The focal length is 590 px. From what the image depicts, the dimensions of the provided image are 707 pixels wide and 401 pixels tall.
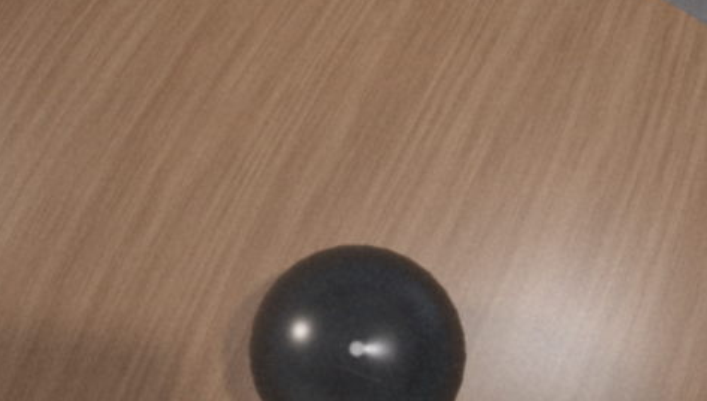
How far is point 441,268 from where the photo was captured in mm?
186

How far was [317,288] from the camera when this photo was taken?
0.438 ft

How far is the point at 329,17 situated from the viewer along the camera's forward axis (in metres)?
0.21

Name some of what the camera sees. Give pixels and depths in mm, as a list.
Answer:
- ball (357, 352): 124 mm

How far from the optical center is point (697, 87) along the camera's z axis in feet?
0.68

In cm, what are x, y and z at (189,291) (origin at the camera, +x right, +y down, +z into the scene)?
(-5.3, 2.8, 18.5)

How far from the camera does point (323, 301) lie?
0.13 meters

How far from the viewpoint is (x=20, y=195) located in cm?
19.4

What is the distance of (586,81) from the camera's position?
206 mm

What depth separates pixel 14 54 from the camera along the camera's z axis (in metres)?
0.21
